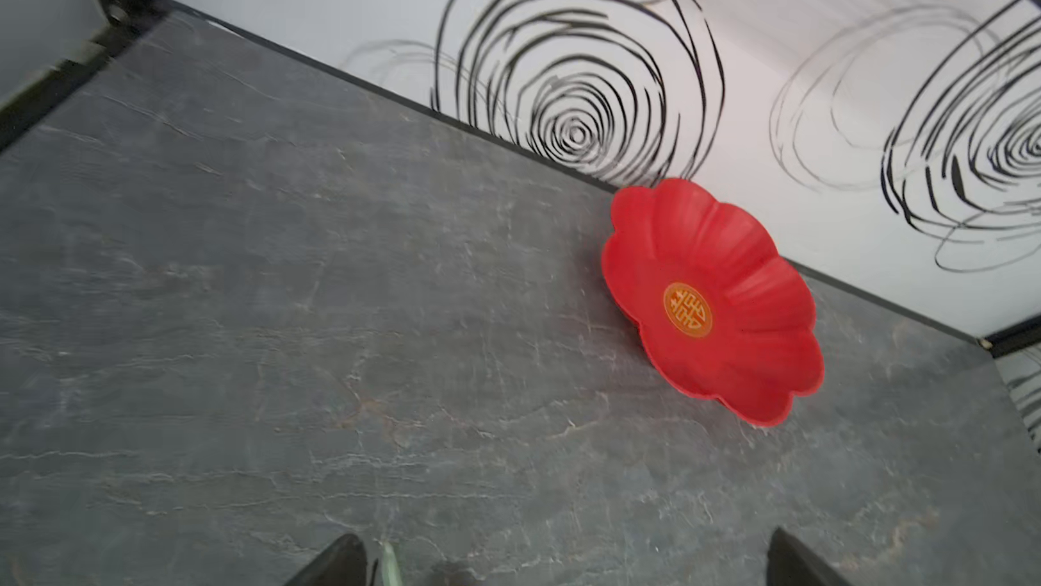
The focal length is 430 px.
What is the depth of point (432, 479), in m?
0.289
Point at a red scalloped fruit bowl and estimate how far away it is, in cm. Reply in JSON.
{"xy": [720, 304], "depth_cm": 48.0}
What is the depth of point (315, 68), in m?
0.413
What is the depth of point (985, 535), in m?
0.477
